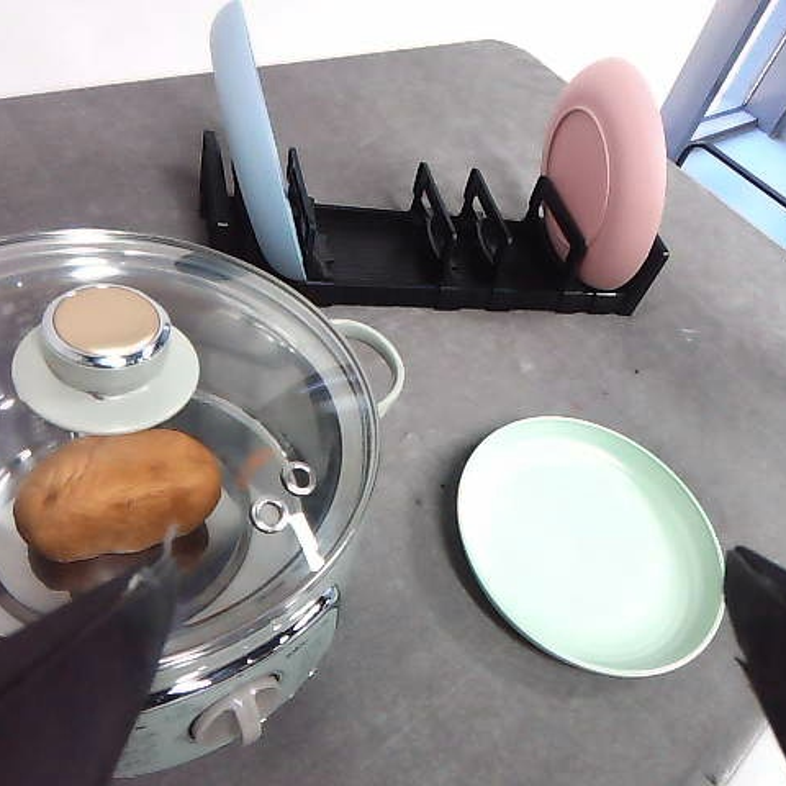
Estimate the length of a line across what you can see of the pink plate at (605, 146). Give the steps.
True size ≈ 19.2 cm
Opposite edges: (604, 61), (604, 289)
Apparent size = 289 - 61 = 228 px
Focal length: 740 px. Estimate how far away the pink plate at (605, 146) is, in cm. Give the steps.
Distance = focal length × true size / apparent size = 740 × 19.2 / 228 = 62.3 cm
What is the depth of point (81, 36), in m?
0.703
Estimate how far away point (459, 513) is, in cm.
50.0
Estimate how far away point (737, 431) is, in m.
0.682
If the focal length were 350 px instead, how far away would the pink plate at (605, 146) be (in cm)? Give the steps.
Distance = focal length × true size / apparent size = 350 × 19.2 / 228 = 29.5 cm
